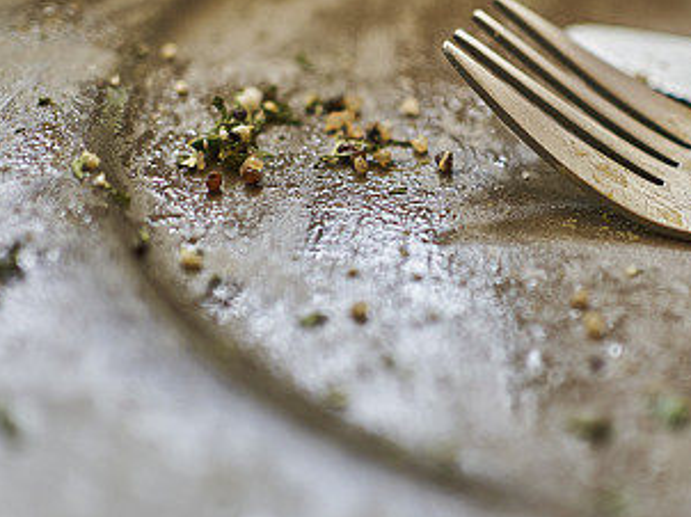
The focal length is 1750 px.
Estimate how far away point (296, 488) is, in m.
0.215
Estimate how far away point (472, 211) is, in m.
0.267
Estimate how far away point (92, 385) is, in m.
0.225
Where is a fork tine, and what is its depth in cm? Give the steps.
Pixel: (566, 113)
Edge pixels: (454, 35), (662, 179)
Apparent span = sqrt((662 - 454)^2 + (179 - 35)^2) = 253 px
Real span ≈ 4.0 cm
Depth = focal length * real span / apparent span = 1750 * 4.0 / 253 = 27.7 cm
